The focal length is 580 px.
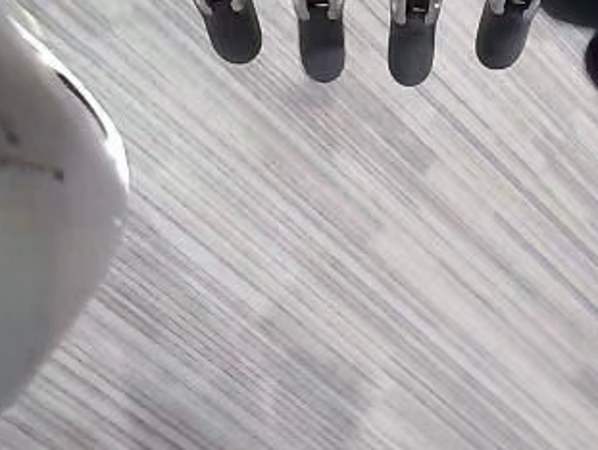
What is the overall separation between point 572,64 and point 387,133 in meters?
0.274

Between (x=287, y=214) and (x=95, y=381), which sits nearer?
(x=95, y=381)

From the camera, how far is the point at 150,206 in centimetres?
58.9

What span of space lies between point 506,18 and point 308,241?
1.568ft

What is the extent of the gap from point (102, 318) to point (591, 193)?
0.566 metres

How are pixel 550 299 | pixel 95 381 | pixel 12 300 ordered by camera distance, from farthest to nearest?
pixel 550 299 → pixel 95 381 → pixel 12 300

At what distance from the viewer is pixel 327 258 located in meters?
0.620

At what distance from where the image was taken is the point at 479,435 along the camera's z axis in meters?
0.637

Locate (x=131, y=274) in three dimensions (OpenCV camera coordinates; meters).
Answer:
(-0.151, 0.045, 0.581)

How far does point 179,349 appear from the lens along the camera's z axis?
0.584 meters

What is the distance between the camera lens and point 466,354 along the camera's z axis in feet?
2.106

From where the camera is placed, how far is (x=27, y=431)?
1.810ft

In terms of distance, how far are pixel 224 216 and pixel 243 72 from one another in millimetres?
150

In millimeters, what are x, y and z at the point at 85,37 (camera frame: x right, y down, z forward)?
(-195, -176, 586)

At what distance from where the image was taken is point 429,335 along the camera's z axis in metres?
0.636

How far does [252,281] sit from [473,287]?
24.8 cm

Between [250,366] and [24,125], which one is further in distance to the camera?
[250,366]

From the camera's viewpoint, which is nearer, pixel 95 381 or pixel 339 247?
pixel 95 381

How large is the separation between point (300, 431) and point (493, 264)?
0.913ft

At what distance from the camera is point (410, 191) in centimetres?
64.4

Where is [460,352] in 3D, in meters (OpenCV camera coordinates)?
(0.181, 0.143, 0.641)

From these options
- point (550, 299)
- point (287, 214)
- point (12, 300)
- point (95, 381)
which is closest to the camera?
point (12, 300)

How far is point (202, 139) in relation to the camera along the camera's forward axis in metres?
0.603
